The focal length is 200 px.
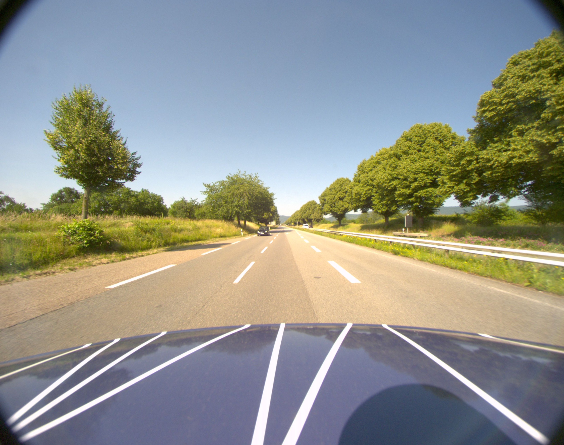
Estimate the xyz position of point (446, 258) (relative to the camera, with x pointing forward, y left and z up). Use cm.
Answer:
(763, -629, -131)

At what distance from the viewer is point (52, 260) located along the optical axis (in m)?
8.71

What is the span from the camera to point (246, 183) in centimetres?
3600

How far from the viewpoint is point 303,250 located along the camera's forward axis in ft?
40.2

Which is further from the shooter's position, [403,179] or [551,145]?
[403,179]

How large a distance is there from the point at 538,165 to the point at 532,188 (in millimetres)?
2611

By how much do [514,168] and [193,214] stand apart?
64.4 metres

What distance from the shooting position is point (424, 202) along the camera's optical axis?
27.2 metres

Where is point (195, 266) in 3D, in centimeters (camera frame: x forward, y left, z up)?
(861, 380, -181)

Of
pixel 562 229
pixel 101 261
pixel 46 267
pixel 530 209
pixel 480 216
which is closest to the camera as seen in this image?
pixel 46 267

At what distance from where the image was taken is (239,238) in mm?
25844

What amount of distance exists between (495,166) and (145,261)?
23.6m

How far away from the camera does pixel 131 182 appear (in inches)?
472

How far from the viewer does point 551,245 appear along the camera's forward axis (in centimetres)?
1286

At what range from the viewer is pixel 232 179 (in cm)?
3611

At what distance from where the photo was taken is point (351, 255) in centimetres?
997

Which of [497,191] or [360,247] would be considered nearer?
[360,247]

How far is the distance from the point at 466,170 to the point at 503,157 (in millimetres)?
4486

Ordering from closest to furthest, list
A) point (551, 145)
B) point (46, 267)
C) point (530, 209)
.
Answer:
point (46, 267)
point (551, 145)
point (530, 209)

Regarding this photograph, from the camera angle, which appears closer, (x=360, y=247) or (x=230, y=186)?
(x=360, y=247)

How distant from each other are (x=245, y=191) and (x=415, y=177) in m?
25.4

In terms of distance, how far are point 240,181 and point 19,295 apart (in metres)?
32.4

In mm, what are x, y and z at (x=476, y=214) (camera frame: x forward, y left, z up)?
(28693, -28002, 1544)
